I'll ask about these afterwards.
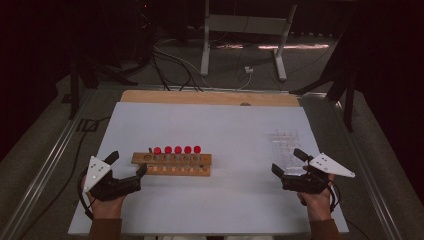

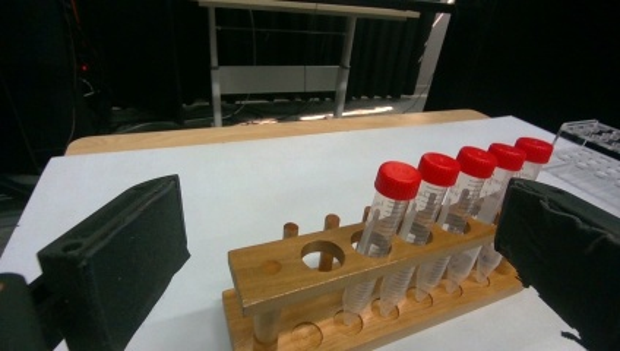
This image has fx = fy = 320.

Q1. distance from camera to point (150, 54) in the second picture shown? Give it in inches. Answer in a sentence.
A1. Along the camera's viewing axis, point (150, 54) in the second picture shown is 60.6 inches out.

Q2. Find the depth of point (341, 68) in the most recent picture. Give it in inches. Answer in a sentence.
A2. The z-distance from the camera to point (341, 68) in the most recent picture is 73.0 inches.

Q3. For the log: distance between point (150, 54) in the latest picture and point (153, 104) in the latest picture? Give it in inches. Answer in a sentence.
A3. Point (150, 54) in the latest picture and point (153, 104) in the latest picture sit about 10.2 inches from each other.

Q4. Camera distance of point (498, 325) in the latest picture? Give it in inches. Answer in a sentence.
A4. From the lens, point (498, 325) in the latest picture is about 9.3 inches away.

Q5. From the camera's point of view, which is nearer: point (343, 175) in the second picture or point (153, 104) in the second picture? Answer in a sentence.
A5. Between point (343, 175) in the second picture and point (153, 104) in the second picture, the one more in the foreground is point (343, 175) in the second picture.

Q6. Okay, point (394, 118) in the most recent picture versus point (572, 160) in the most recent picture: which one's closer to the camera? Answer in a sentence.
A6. Of point (394, 118) in the most recent picture and point (572, 160) in the most recent picture, the lower depth value goes to point (572, 160) in the most recent picture.

